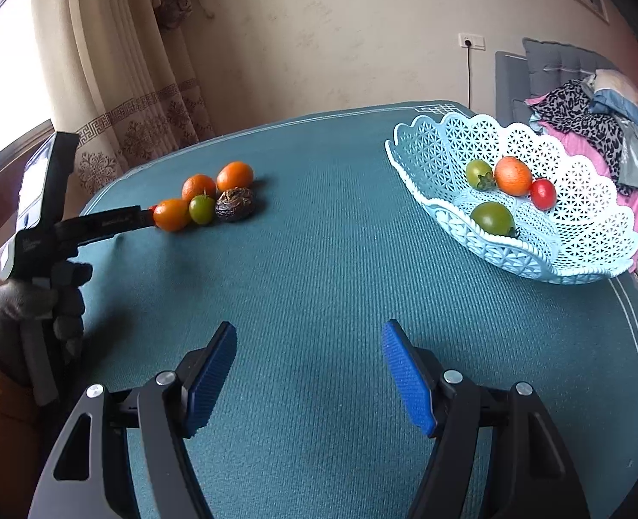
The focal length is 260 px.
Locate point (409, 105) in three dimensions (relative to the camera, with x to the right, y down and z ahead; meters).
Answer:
(0.177, -0.295, 0.425)

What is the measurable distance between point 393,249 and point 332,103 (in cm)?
133.9

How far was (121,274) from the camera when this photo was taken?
8.58 inches

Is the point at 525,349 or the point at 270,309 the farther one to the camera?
the point at 270,309

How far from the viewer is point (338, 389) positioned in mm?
122

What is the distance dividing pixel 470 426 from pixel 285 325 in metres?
0.120

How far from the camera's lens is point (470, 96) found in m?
1.143

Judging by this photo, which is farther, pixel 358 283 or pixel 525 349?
pixel 358 283

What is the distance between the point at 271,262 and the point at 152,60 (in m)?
1.127

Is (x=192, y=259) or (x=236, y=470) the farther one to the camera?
(x=192, y=259)

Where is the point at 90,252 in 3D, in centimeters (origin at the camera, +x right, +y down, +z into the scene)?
(-31.3, -0.8, 26.2)

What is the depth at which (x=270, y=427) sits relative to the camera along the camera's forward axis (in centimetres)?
11.2

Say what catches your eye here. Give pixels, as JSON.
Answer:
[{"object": "basket", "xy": [577, 256]}]

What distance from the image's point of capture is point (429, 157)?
20.9 cm

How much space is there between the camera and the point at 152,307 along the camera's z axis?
181 mm

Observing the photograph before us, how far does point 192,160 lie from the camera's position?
1.330ft

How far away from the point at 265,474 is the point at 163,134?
42.38 inches

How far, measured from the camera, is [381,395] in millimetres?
115
